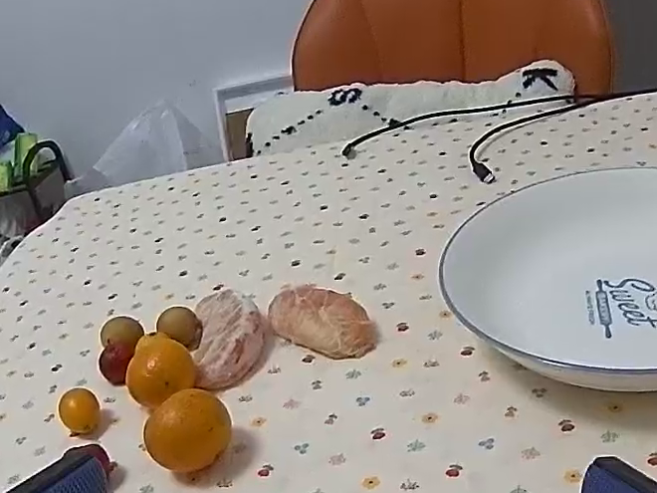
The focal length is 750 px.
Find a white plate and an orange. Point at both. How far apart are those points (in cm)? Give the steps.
White plate: pixel (614, 278), depth ≈ 40.3 cm
Orange: pixel (188, 431), depth ≈ 33.3 cm
Gap across the image ≈ 23.6 cm
Depth gap = 40.3 − 33.3 = 7.0 cm
Total distance = √(gap across the image² + depth gap²) = √(23.6² + 7.0²) = 24.6 cm
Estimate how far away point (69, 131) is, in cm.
201.4
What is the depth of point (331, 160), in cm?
67.8
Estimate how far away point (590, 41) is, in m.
0.860
